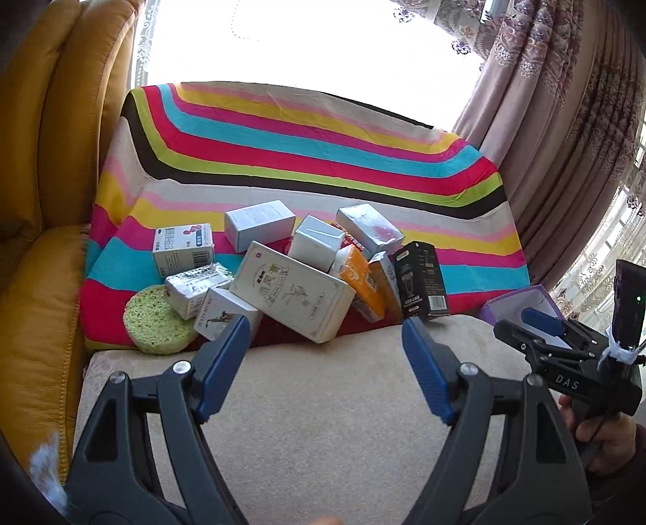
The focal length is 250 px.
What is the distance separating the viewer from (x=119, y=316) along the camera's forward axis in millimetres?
181

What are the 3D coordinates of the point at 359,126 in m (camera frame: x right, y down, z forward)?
(0.094, -0.360, 0.644)

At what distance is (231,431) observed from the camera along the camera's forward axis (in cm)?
10.7

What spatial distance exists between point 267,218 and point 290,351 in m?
0.17

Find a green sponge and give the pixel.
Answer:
[155, 321]

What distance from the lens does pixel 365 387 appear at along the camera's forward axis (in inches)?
6.04

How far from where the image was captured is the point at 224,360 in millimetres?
82

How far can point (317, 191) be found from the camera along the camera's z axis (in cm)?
45.9

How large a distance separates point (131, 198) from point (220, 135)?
0.26 meters

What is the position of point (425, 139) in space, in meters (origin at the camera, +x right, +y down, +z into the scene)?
(0.329, -0.376, 0.720)

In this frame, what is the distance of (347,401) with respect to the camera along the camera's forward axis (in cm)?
14.0

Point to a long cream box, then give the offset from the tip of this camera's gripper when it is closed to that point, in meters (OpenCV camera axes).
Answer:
[292, 295], offset (-0.026, -0.001, 0.065)

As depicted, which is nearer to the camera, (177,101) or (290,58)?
(177,101)

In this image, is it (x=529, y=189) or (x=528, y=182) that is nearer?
(x=528, y=182)

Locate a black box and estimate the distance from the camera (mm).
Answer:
(423, 282), 237 mm

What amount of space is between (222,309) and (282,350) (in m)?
0.06

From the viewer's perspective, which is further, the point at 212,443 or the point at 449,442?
the point at 212,443

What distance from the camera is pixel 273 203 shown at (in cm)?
32.8

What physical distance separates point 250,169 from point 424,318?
16.18 inches

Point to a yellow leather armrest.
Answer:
(40,242)

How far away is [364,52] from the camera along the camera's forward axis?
1.752 ft

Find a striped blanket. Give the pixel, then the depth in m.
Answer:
[323,161], 0.558 m

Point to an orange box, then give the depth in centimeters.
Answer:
(363, 286), 24.8 centimeters
